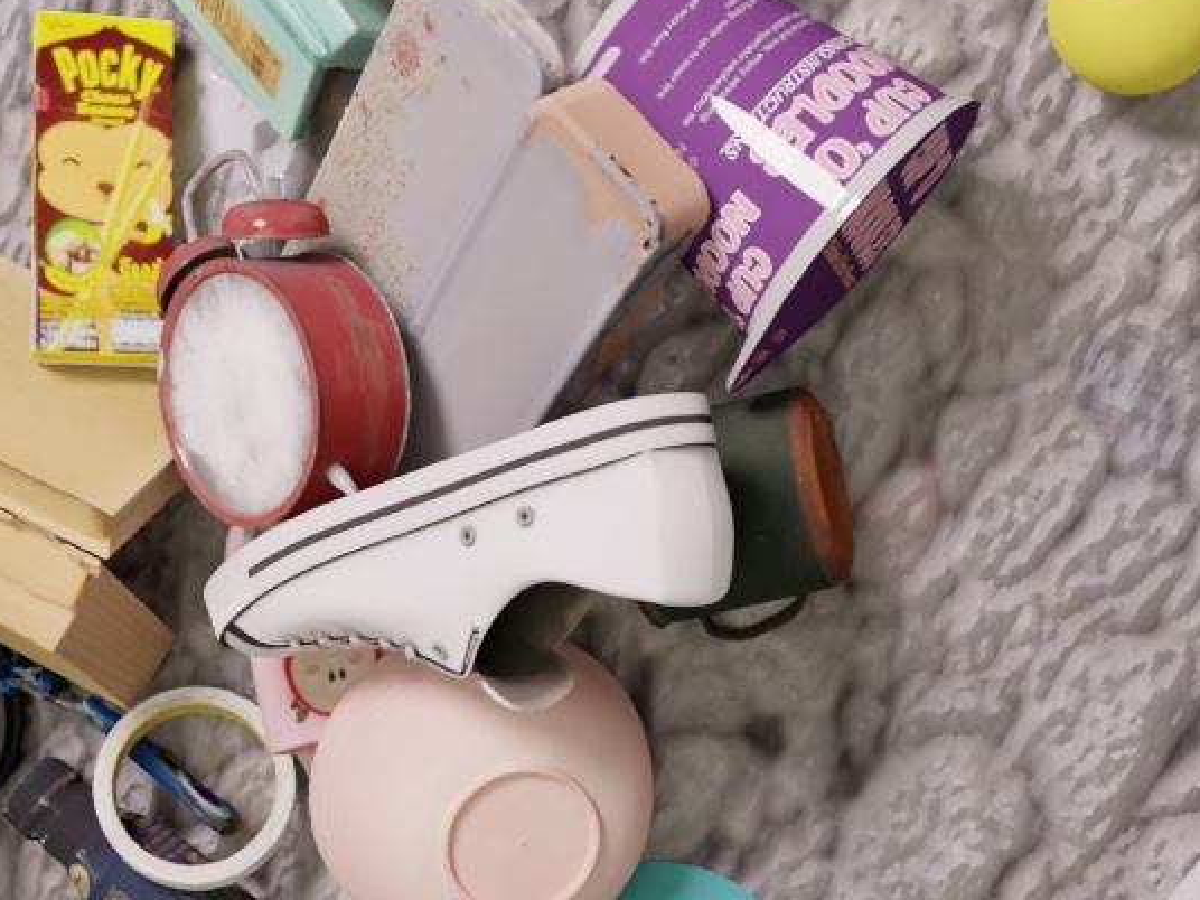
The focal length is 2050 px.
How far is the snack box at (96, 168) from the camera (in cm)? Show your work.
Opposite edges: (105, 15), (99, 366)
Physical span parallel to the image plane: about 15.4 cm
Span in the image = sqrt((105 - 99)^2 + (366 - 15)^2) = 351 px
Depth = focal length * physical span / span in the image = 2050 * 15.4 / 351 = 89.9 cm
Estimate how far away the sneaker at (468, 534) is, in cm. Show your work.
Opposite edges: (213, 630), (728, 484)
Physical span parallel to the image plane: about 20.9 cm
Span in the image = sqrt((728 - 213)^2 + (630 - 484)^2) = 535 px
Depth = focal length * physical span / span in the image = 2050 * 20.9 / 535 = 80.1 cm
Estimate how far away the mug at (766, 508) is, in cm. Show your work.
Opposite edges: (750, 397), (748, 638)
Physical span parallel to the image plane: about 9.8 cm
Span in the image = sqrt((750 - 748)^2 + (638 - 397)^2) = 241 px
Depth = focal length * physical span / span in the image = 2050 * 9.8 / 241 = 83.4 cm
